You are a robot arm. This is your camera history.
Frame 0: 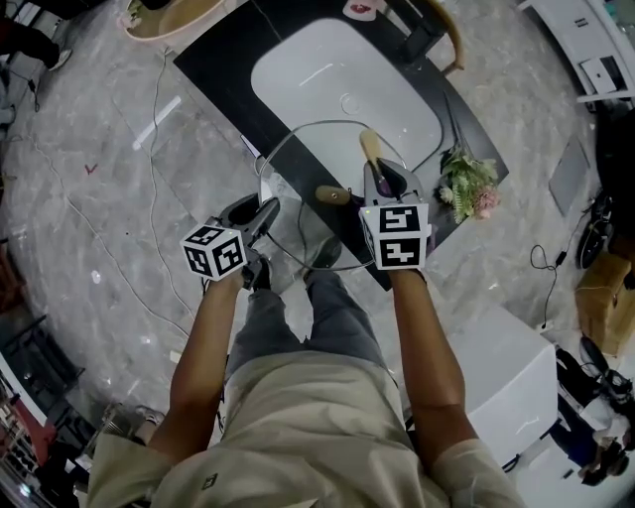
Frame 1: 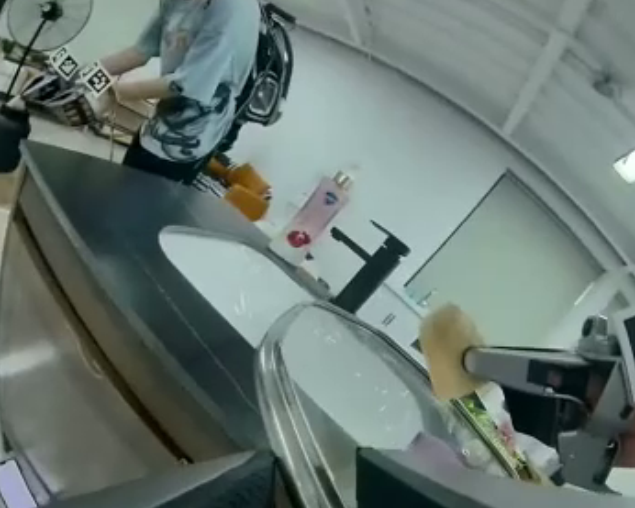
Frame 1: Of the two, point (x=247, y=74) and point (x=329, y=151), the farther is point (x=329, y=151).
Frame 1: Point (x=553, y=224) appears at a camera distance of 8.3 feet.
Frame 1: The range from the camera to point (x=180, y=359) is 0.5 feet.
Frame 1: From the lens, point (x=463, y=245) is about 9.1 feet away.
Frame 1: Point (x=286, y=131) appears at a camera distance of 11.0 feet.
